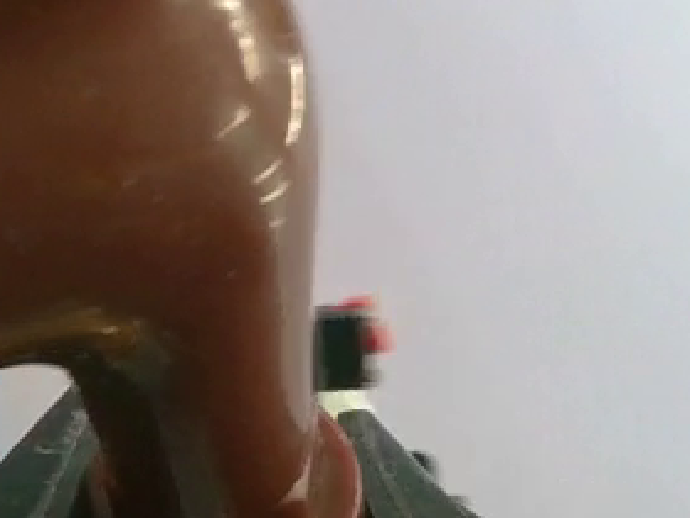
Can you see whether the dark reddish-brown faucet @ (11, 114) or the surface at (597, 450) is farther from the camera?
the surface at (597, 450)
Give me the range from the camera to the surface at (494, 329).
~84.3 cm
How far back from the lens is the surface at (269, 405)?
~9.2 cm
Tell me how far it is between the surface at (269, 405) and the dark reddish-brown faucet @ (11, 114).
~3.5 cm
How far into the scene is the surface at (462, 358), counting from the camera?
~84.2 cm
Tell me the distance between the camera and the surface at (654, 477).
~81.4 cm
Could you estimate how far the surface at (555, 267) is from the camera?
~84.6 cm
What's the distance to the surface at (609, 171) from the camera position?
~85.3 cm
